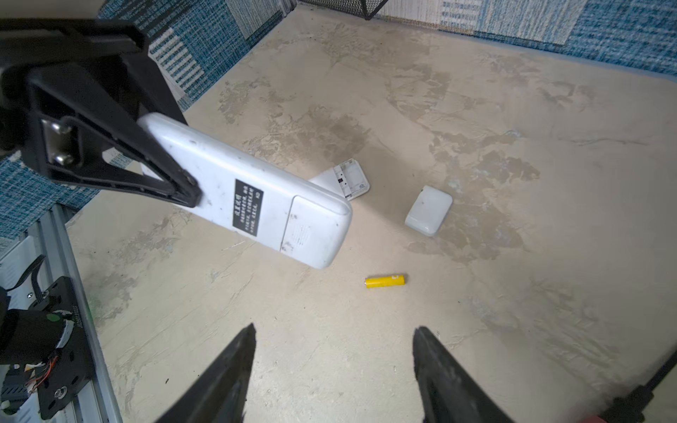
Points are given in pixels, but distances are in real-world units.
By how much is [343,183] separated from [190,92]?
0.530 metres

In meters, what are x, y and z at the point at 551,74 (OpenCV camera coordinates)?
(0.300, -0.174, 0.329)

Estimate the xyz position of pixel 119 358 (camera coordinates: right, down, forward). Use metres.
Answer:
(-0.292, 0.190, 0.322)

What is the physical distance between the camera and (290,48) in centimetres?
53.9

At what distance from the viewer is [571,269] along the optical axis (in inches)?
9.09

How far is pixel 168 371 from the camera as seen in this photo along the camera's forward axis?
296 millimetres

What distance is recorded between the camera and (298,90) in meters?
0.466

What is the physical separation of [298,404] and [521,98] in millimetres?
447

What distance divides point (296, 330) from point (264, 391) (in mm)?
65

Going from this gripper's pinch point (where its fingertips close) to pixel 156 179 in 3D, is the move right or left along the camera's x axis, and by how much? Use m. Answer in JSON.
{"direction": "left", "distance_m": 0.108}

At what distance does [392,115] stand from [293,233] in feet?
0.972

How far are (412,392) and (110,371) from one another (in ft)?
1.267

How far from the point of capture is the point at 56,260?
0.443 metres

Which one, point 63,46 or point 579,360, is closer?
point 63,46

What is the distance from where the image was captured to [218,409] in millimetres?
67

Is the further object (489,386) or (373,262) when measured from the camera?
(373,262)

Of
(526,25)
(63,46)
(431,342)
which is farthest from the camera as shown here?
(526,25)

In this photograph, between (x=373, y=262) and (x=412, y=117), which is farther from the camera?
(x=412, y=117)

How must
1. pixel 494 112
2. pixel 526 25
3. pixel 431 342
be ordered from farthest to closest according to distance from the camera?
1. pixel 526 25
2. pixel 494 112
3. pixel 431 342

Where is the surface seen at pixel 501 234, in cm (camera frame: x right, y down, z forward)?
(18.2, 2.7, 26.0)

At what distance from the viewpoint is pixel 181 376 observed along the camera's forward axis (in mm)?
289

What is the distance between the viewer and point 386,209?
1.014ft

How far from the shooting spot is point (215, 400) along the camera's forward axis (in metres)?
0.065

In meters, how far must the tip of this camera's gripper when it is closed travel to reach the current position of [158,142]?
0.134

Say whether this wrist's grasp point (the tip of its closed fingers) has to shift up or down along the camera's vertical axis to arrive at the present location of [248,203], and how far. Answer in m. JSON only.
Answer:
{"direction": "up", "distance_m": 0.053}

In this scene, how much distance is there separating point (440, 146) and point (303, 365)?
12.08 inches

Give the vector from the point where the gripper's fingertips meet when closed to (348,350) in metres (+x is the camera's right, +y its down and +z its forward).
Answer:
(0.016, 0.090, 0.159)
